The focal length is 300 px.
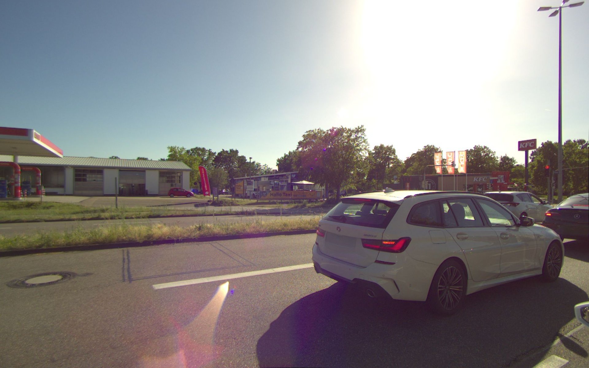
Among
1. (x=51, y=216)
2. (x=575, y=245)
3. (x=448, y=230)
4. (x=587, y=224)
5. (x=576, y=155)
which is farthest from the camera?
(x=576, y=155)

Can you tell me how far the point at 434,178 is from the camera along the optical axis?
75.8 meters

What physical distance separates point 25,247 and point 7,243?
0.43 meters

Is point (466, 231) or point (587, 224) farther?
point (587, 224)

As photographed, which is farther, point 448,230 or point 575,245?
point 575,245

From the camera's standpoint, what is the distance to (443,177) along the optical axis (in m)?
75.2

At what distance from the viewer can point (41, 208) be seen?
20.2 m

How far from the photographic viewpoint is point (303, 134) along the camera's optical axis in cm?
3373

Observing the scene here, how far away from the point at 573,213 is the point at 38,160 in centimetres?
5788

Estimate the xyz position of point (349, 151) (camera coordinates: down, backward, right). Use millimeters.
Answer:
(-3481, -31905, 5594)

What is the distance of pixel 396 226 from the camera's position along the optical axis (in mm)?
3438

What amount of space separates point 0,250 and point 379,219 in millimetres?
7678

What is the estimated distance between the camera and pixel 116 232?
7733mm

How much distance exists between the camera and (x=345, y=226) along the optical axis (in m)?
3.69

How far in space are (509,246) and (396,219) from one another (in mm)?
2123

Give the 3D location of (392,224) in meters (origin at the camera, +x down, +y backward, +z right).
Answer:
(0.42, -3.42, 1.08)

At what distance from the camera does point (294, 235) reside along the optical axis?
9.08 metres

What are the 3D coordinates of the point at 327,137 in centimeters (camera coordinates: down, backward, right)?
(-510, -3265, 334)

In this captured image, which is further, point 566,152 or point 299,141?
point 566,152

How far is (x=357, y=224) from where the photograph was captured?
3.55 meters

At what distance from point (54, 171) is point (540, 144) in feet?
281

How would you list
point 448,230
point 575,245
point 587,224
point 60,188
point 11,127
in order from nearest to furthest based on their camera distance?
point 448,230, point 587,224, point 575,245, point 11,127, point 60,188

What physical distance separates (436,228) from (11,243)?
837cm
